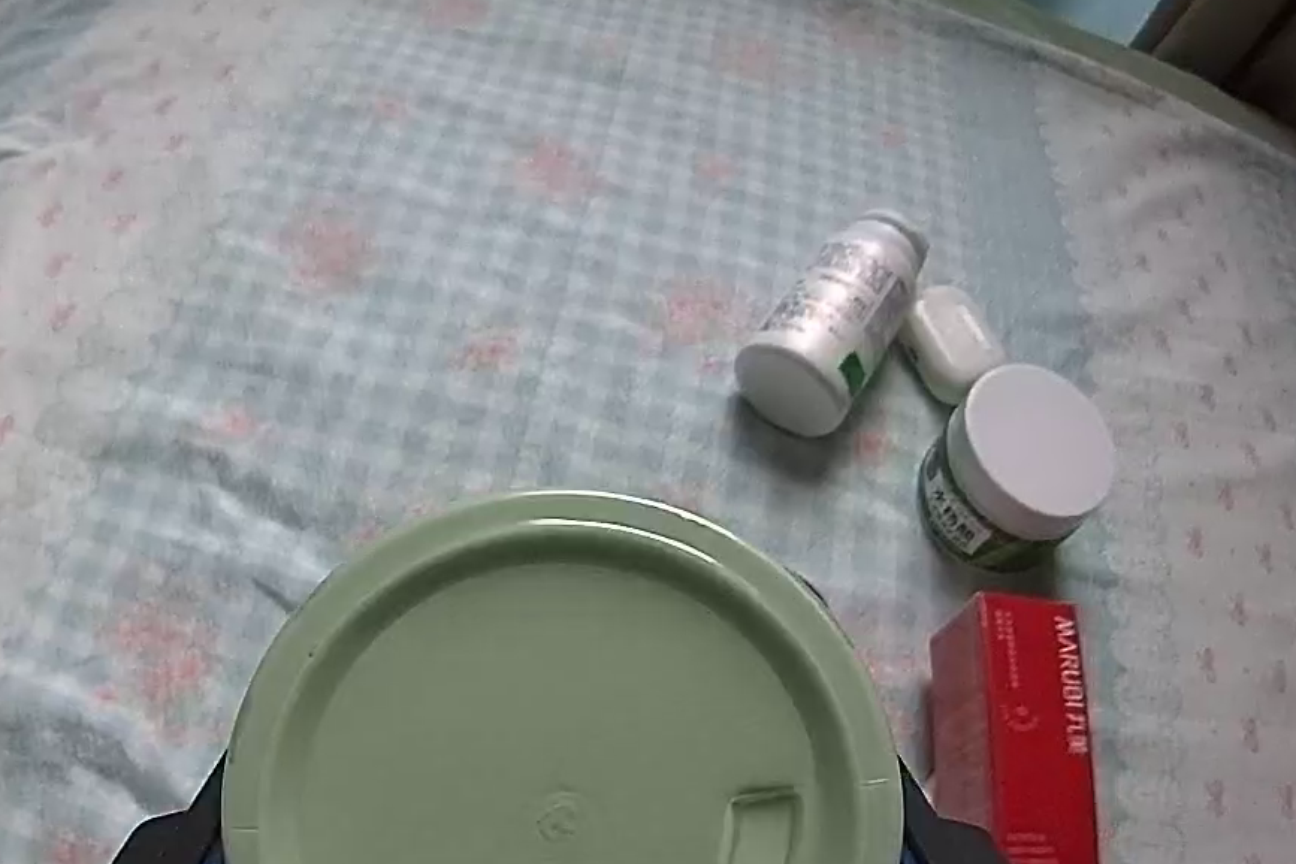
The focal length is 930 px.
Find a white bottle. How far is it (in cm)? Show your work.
Position in the image: (830, 325)
Edge pixels: (790, 289), (886, 357)
Size in pixels = √((886 − 790)² + (357 − 289)²) = 118 px
True size ≈ 4.8 cm
Depth = focal length × true size / size in pixels = 930 × 4.8 / 118 = 37.8 cm
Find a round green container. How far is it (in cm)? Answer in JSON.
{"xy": [568, 818], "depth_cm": 8.5}
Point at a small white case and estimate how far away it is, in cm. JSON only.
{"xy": [952, 340], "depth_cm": 38.2}
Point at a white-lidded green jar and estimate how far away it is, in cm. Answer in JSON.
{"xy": [1017, 474], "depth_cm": 31.2}
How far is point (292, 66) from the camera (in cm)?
45.8
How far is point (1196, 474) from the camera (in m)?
0.381
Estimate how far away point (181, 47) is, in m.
0.464
